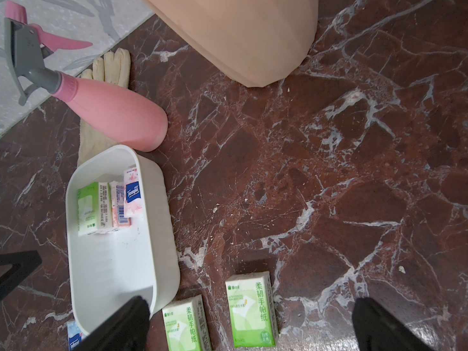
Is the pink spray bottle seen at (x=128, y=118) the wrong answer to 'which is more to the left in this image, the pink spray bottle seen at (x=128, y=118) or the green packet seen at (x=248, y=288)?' No
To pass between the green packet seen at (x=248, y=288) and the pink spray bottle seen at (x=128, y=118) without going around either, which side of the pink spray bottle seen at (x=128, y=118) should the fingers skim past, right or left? Right
